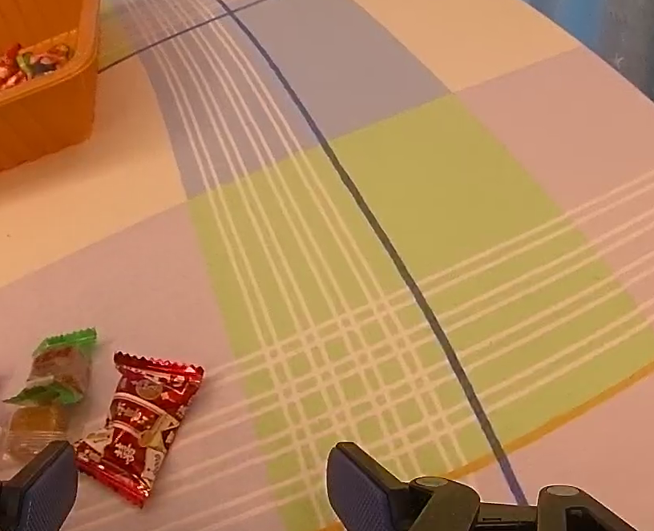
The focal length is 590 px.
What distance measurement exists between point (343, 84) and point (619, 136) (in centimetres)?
15.0

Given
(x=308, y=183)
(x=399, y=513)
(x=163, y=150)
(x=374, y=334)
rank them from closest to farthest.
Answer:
(x=399, y=513) < (x=374, y=334) < (x=308, y=183) < (x=163, y=150)

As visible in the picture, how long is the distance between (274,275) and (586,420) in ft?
0.439

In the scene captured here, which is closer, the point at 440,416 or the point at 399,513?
the point at 399,513

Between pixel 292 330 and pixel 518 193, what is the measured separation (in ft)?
0.378

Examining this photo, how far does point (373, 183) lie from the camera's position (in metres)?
0.270

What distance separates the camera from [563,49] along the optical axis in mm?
315

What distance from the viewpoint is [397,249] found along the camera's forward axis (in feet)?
0.799

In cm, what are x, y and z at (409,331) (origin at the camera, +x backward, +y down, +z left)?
(-21.8, 2.4, -3.0)

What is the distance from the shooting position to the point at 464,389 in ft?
0.657

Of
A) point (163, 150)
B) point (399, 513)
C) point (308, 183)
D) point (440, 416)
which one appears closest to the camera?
point (399, 513)

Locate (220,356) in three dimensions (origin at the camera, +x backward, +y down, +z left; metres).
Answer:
(-0.224, 0.035, 0.040)

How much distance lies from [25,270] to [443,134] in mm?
216

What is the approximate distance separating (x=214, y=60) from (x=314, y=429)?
0.850ft

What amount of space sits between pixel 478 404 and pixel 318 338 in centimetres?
6.4

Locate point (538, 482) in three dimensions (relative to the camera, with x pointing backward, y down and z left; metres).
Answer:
(-0.175, 0.066, -0.070)

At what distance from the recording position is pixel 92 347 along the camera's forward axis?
235 millimetres

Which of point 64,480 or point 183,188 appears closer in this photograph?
point 64,480

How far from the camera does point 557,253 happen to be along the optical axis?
22.9cm

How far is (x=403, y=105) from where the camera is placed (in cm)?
30.3

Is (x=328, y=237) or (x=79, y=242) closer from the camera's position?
(x=328, y=237)

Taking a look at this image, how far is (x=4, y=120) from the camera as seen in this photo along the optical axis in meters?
0.290

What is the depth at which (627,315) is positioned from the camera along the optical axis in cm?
20.7
